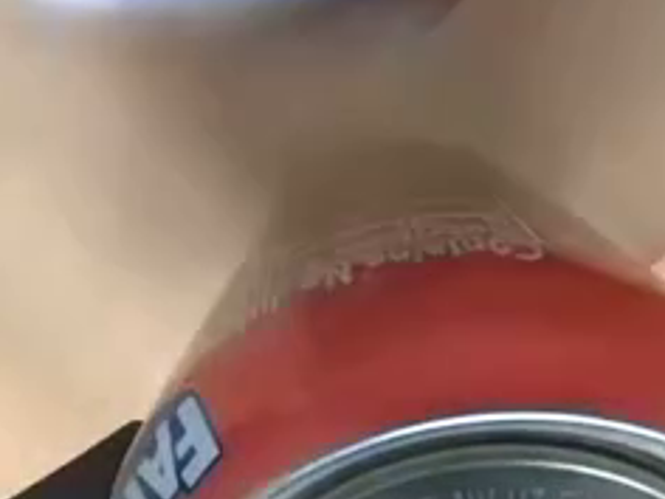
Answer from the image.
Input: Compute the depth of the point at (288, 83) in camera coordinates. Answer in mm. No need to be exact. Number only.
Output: 183
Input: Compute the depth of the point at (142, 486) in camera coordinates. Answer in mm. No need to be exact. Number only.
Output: 75
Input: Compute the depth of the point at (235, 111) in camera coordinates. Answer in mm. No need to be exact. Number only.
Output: 186
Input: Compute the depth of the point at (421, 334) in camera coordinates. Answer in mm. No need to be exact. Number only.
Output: 68
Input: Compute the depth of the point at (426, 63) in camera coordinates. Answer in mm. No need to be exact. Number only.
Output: 179
